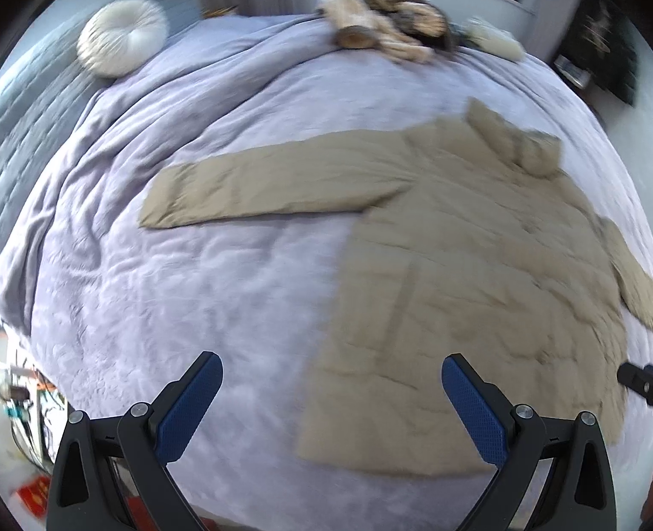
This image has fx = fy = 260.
The distance from the camera to the spot at (x=535, y=400) is 7.9 in.
The spot at (x=370, y=101) appears at a camera distance of 17.1 in.
The spot at (x=243, y=285) appears at a camera distance of 12.2 in.
The spot at (x=535, y=400) and the spot at (x=243, y=285) are 15.0 in apart.
From the look of it, the spot at (x=409, y=225) is 11.9 in from the camera.
